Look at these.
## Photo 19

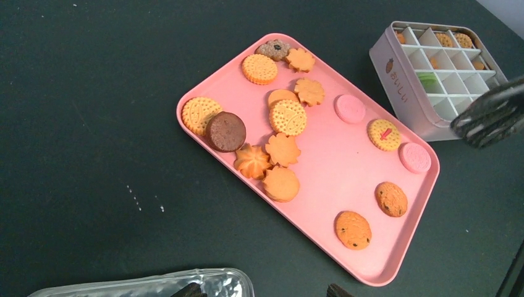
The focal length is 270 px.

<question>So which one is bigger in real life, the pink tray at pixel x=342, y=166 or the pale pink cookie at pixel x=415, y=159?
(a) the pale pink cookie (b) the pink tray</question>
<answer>(b)</answer>
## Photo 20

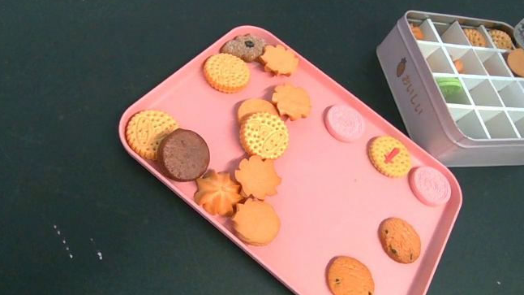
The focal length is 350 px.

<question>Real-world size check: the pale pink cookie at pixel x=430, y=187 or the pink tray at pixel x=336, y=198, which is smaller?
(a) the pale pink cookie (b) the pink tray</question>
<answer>(a)</answer>
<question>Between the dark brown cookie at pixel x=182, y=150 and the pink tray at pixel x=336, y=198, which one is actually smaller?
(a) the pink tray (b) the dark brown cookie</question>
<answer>(b)</answer>
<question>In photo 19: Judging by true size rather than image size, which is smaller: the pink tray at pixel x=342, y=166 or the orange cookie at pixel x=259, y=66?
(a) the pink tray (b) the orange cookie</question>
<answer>(b)</answer>
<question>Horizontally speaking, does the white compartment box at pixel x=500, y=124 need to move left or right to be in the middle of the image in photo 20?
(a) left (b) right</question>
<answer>(a)</answer>
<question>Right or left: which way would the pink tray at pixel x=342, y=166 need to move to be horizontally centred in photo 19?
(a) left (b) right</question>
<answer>(a)</answer>
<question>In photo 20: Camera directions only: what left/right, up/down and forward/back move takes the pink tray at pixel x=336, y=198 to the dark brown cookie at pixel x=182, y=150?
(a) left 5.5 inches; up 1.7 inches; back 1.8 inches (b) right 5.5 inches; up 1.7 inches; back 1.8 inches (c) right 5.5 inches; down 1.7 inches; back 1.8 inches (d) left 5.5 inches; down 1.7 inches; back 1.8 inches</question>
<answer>(a)</answer>
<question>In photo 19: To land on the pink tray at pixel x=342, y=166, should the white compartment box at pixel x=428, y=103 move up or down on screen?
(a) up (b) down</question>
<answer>(b)</answer>
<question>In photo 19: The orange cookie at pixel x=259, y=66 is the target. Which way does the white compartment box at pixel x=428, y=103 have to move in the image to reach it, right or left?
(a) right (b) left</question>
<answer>(b)</answer>
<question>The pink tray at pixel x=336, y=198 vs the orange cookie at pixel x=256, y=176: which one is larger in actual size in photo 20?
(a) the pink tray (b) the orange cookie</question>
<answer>(a)</answer>
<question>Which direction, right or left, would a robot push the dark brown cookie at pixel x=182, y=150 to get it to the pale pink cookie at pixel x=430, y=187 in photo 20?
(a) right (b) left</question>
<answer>(a)</answer>
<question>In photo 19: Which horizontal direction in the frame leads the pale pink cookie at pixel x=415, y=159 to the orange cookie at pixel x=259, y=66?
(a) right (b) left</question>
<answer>(b)</answer>
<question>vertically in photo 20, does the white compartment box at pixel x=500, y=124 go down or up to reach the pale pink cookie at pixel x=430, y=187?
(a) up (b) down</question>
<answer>(b)</answer>
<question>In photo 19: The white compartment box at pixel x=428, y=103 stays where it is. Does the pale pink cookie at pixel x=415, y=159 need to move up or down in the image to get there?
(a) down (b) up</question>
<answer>(b)</answer>
